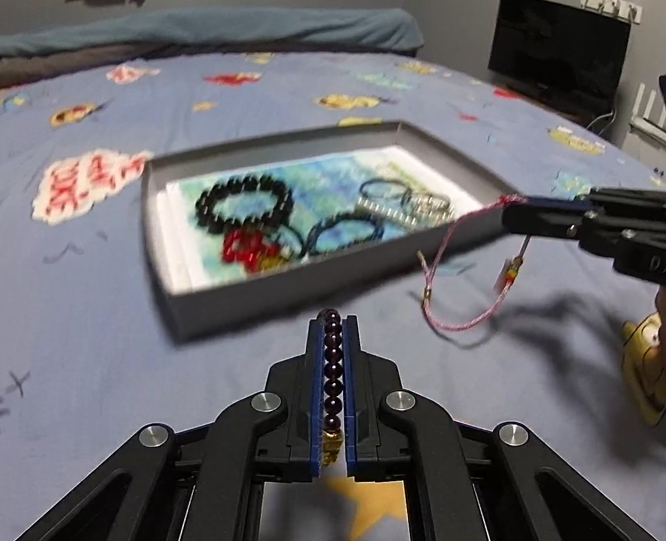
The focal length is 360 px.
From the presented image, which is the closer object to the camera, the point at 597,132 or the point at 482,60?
the point at 597,132

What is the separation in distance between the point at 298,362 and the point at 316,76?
78.0cm

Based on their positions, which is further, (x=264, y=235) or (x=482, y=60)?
(x=482, y=60)

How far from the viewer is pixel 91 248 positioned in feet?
0.777

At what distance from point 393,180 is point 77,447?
1.128 feet

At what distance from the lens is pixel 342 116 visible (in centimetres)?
51.4

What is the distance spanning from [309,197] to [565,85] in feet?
5.025

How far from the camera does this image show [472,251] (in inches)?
10.76

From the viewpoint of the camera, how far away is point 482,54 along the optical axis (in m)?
1.697

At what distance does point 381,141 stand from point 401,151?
27mm

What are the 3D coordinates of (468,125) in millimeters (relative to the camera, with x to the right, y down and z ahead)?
(230, -243, 552)

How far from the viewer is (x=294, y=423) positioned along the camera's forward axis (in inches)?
3.06

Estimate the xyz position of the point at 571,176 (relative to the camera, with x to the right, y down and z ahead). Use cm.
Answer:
(34.2, -12.8, 42.8)

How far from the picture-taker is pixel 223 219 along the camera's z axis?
0.884 ft

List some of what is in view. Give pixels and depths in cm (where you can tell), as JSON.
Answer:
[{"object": "pink cord bracelet", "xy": [459, 277]}, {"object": "tray", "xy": [276, 289], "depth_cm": 20.2}, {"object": "purple bead bracelet", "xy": [333, 372]}]

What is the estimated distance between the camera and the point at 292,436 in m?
0.075

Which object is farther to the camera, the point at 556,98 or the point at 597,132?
the point at 556,98

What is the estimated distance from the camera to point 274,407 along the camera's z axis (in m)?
0.079
